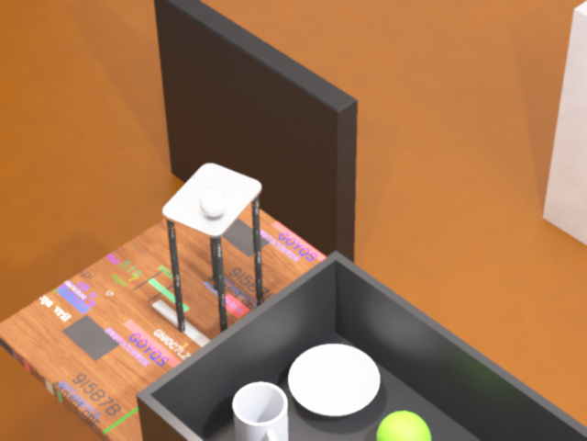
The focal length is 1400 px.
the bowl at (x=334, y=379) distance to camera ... 2.2 m.
